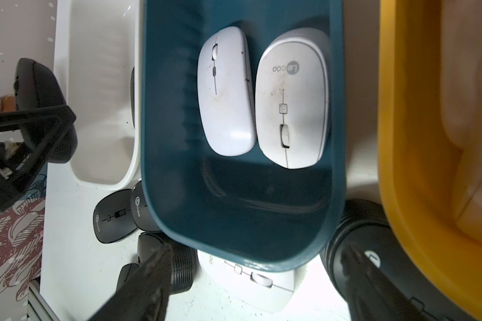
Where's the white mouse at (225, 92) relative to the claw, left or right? Left.
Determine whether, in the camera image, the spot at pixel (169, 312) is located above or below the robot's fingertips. Below.
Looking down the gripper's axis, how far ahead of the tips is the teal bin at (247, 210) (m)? 0.08 m.
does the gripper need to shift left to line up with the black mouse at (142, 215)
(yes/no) Yes.
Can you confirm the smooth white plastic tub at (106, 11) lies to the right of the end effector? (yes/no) No.
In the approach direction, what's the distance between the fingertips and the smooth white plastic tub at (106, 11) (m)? 0.28 m.
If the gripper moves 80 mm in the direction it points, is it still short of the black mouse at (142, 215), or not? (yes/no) Yes.
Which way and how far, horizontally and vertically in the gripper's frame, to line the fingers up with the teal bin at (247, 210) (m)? Left: 0.01 m, down: 0.06 m.
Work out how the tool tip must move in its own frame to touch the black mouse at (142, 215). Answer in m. Left: 0.13 m, down: 0.11 m, forward: 0.12 m.
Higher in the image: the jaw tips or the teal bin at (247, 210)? The teal bin at (247, 210).
